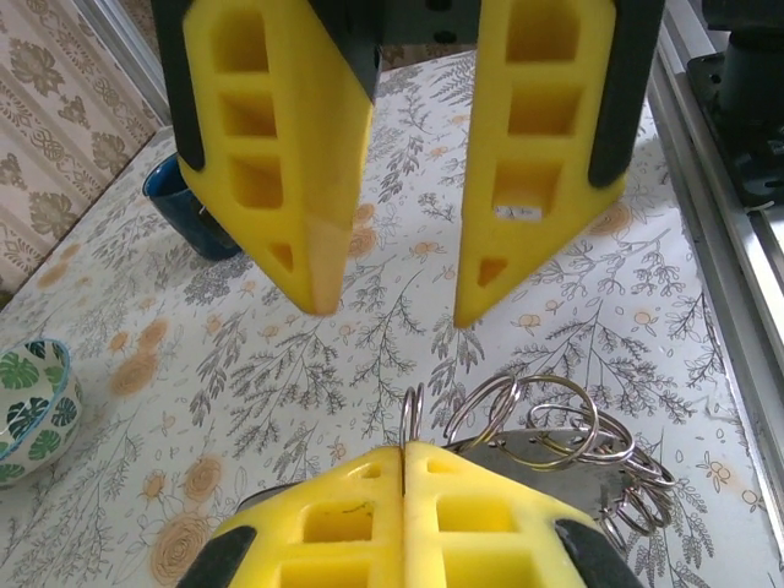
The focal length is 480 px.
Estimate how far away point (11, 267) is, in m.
0.581
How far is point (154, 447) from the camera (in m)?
0.344
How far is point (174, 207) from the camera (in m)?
0.416
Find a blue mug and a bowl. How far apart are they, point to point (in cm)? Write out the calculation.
Blue mug: pixel (205, 229), depth: about 43.6 cm
Bowl: pixel (39, 385), depth: about 39.7 cm
Offset in the image plane: about 18.5 cm
Depth offset = 43.6 - 39.7 = 3.9 cm
Total distance = sqrt(offset in the image plane^2 + depth offset^2) = sqrt(18.5^2 + 3.9^2) = 18.9 cm
